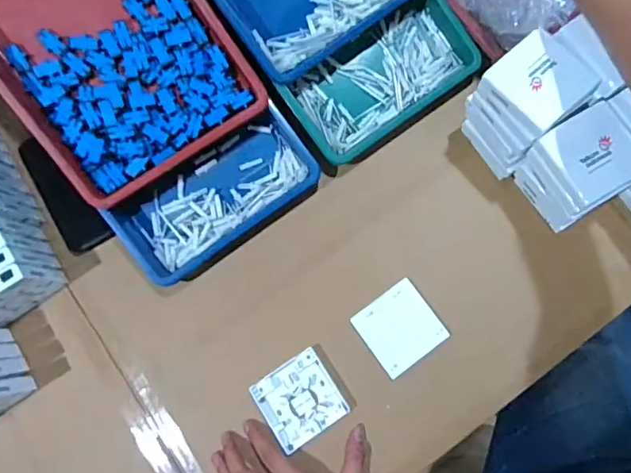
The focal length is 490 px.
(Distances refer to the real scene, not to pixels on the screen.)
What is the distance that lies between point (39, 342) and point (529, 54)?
660 millimetres

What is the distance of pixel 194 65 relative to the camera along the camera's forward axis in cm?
59.3

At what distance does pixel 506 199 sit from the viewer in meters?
0.600

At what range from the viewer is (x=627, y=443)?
0.505m

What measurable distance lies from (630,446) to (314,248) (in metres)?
0.415

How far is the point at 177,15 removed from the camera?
0.587 meters

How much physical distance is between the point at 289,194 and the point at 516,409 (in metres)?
0.381

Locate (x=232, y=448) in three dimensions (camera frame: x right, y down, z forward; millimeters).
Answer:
(-91, 240, 584)

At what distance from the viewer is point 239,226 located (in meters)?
0.628

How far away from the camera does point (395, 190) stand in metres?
0.628

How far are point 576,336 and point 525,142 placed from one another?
0.243 m

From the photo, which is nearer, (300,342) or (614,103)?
(614,103)

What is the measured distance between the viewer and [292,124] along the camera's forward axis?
613 mm

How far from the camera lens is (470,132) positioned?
597 millimetres

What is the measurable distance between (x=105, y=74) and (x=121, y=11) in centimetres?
7.4

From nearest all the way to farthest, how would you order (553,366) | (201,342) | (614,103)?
(614,103), (553,366), (201,342)

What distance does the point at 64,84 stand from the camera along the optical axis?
0.585m

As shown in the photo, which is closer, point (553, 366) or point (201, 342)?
point (553, 366)

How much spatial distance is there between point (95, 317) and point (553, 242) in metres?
0.575

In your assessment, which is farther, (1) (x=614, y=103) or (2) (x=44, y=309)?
(2) (x=44, y=309)

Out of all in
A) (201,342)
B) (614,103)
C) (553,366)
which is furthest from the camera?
(201,342)

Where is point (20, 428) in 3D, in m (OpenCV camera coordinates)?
(-0.356, 0.233, 0.656)

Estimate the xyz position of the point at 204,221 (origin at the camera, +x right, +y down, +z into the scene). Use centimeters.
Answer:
(-13.5, -1.9, 63.0)
